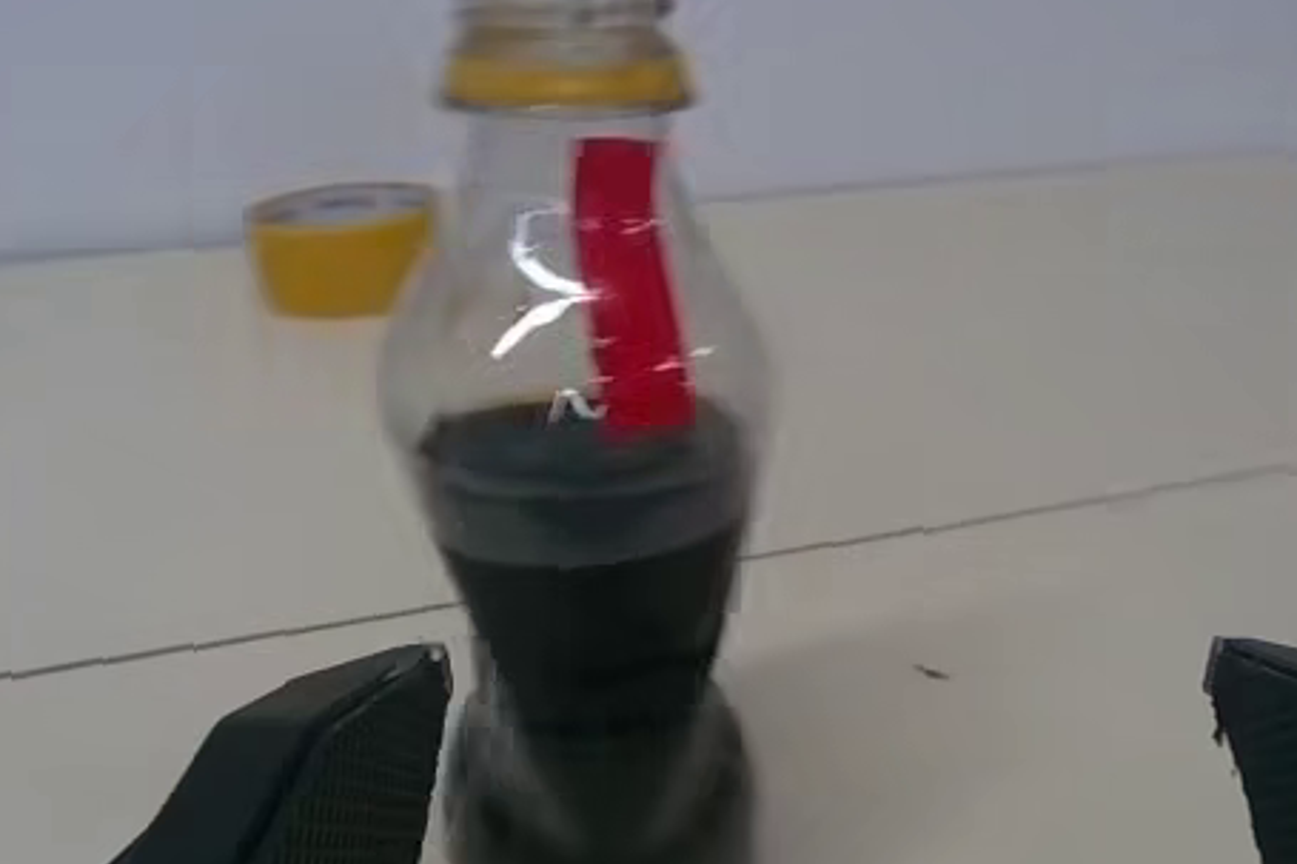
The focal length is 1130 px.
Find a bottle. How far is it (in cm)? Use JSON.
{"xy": [574, 366], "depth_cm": 14.1}
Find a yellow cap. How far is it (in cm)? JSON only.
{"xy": [332, 252], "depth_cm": 46.7}
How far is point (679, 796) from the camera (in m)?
0.173
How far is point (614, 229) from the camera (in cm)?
14.1
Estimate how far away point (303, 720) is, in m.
0.077
